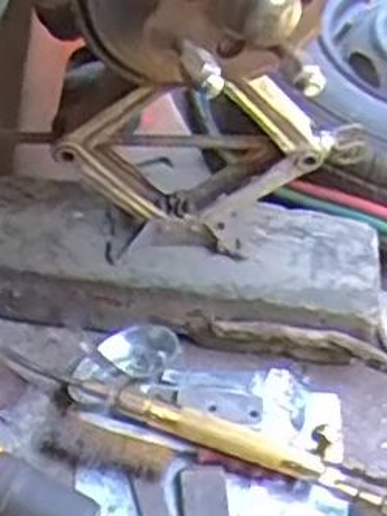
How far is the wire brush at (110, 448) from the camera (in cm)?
80.4
